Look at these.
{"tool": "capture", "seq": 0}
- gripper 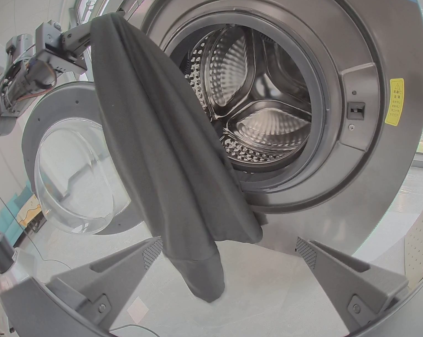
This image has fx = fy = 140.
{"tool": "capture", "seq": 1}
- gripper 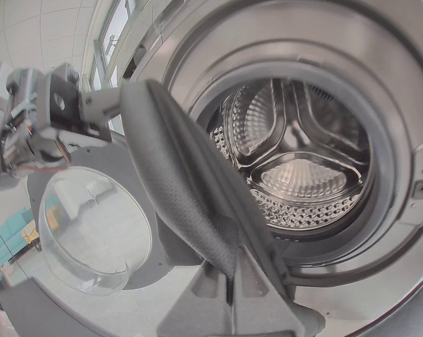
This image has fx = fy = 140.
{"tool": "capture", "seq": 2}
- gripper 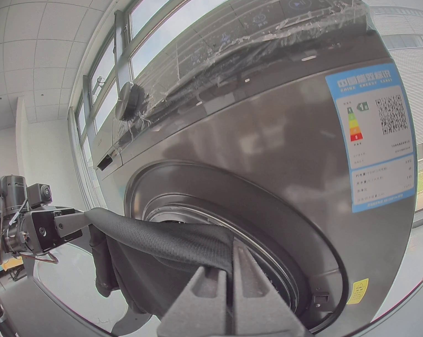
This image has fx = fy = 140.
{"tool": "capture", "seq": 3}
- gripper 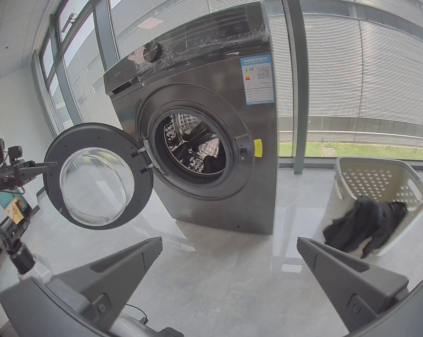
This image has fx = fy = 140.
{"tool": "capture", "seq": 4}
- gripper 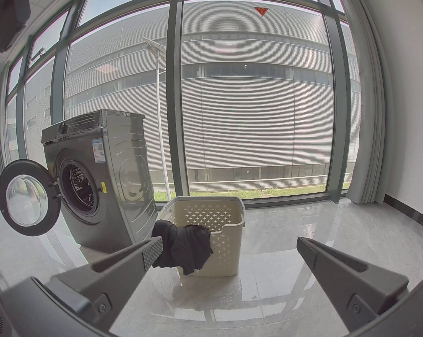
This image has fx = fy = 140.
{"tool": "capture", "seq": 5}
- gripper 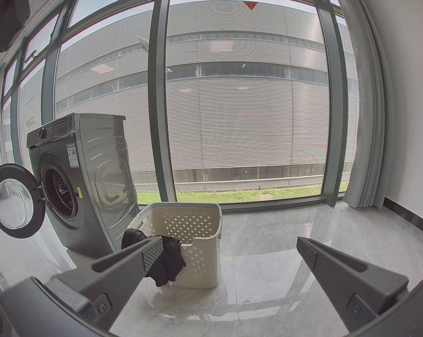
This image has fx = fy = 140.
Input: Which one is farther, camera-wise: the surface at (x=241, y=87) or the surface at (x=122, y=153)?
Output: The surface at (x=241, y=87).
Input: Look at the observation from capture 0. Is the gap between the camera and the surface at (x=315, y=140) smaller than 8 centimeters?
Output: No.
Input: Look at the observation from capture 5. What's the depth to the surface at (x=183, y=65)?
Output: 94.0 centimeters.
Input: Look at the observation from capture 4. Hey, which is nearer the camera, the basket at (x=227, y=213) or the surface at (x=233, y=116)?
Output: The basket at (x=227, y=213).
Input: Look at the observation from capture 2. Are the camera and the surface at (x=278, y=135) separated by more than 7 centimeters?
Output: Yes.
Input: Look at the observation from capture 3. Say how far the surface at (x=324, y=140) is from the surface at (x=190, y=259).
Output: 115.2 centimeters.
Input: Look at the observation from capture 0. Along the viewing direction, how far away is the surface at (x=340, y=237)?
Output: 22.5 centimeters.
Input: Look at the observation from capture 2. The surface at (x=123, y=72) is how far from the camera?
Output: 119.1 centimeters.
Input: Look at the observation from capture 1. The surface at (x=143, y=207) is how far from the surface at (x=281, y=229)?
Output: 30.1 centimeters.
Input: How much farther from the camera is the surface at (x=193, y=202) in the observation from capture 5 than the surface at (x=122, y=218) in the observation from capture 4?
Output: 63.1 centimeters.
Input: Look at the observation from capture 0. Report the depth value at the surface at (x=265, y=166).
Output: 31.8 centimeters.
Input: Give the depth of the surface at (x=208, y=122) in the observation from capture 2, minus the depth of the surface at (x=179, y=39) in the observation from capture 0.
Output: -3.9 centimeters.
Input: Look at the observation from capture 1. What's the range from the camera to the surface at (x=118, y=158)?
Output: 25.5 centimeters.
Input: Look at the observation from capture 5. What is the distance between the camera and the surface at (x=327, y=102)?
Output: 96.6 centimeters.
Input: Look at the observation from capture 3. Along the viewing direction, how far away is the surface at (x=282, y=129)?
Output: 93.1 centimeters.
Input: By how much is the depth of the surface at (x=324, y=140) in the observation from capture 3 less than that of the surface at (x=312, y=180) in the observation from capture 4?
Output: 39.8 centimeters.
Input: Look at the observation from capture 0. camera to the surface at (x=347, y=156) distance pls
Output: 14.4 centimeters.
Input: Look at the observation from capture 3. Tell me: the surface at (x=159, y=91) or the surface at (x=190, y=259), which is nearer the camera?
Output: The surface at (x=159, y=91).
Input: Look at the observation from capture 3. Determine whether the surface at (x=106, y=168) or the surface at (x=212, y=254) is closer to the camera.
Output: The surface at (x=106, y=168).
